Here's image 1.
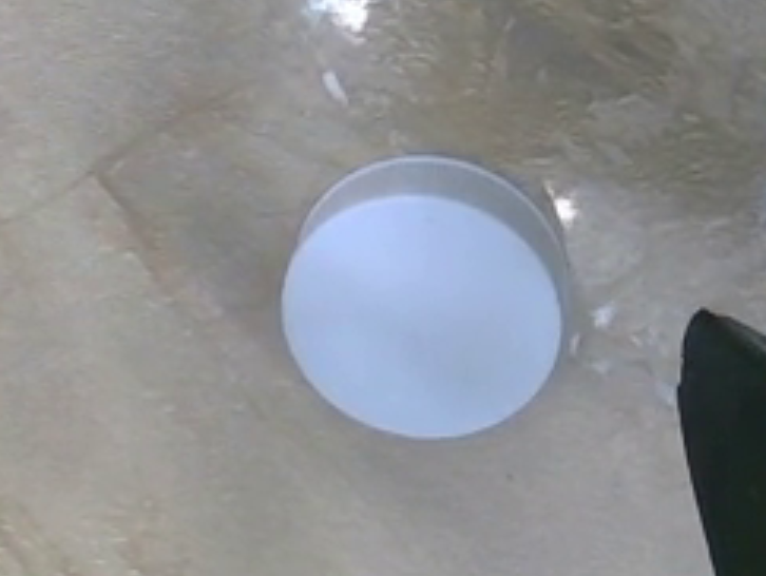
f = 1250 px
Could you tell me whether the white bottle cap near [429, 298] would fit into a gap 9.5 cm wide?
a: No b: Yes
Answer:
b
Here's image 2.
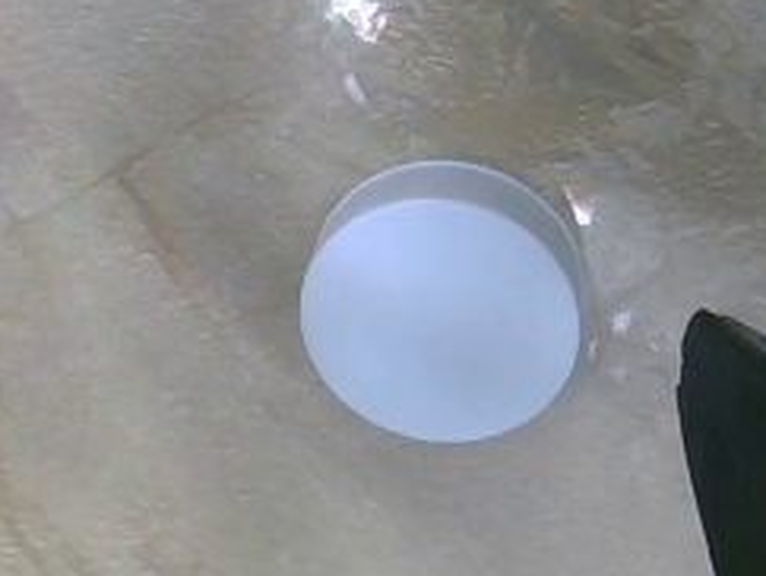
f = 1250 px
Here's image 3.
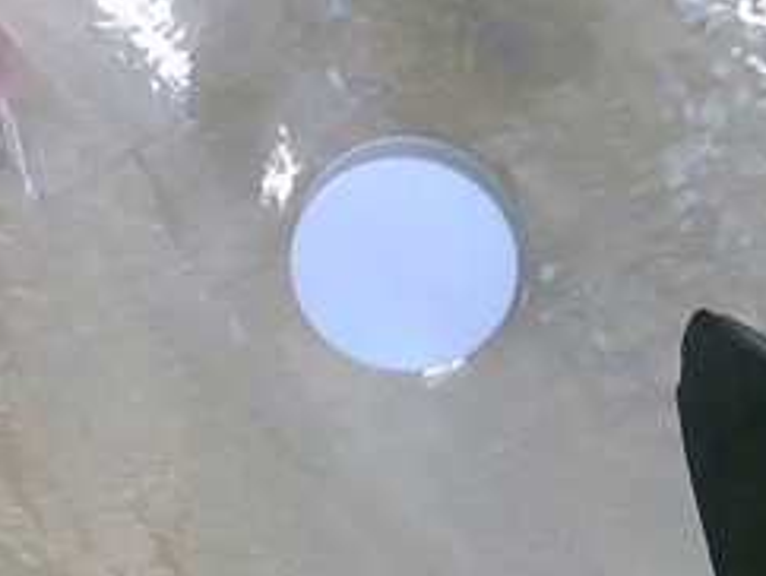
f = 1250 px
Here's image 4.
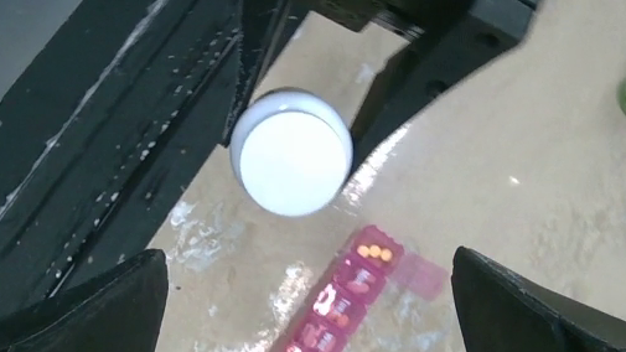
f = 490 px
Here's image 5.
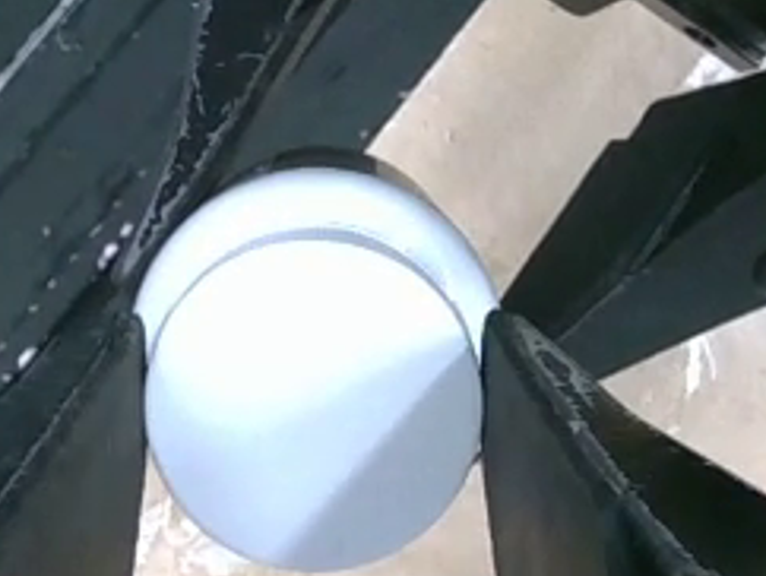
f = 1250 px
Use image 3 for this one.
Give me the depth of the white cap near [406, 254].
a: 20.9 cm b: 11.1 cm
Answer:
a
